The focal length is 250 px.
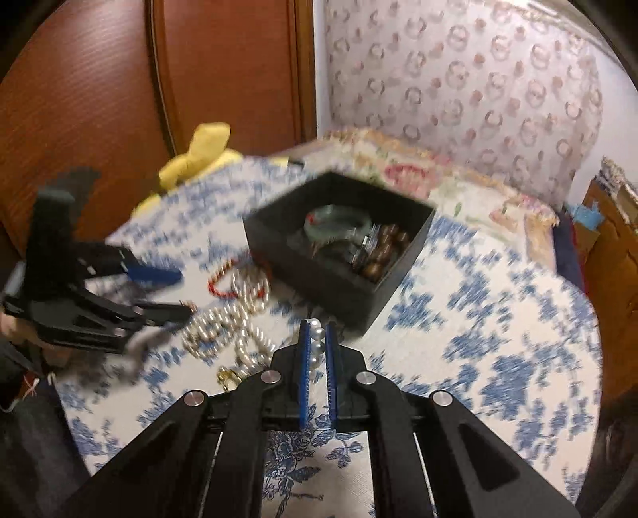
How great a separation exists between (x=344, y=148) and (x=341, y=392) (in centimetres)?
120.8

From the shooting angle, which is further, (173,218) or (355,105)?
(355,105)

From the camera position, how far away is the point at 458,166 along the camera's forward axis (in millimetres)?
1055

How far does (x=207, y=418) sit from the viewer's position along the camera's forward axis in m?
0.061

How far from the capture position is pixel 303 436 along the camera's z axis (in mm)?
134

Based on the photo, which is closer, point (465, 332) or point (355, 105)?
point (465, 332)

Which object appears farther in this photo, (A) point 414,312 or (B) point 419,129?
(B) point 419,129

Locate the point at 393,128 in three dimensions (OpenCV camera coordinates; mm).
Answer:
(636, -1184, 1752)

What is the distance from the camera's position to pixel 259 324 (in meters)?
0.195

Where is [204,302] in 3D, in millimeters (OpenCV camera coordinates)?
(-105, 31, 210)

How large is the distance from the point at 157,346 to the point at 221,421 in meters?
0.162

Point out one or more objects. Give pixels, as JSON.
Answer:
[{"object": "pearl necklace", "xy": [316, 343]}, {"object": "green bangle", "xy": [339, 223]}, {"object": "brown wooden headboard", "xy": [100, 100]}]

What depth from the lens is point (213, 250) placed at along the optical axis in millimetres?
259

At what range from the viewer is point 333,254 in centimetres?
23.3

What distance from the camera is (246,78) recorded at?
779mm

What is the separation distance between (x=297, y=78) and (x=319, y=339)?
4.439ft

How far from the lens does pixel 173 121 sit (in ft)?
2.079

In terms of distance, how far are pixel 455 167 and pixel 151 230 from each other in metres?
1.311
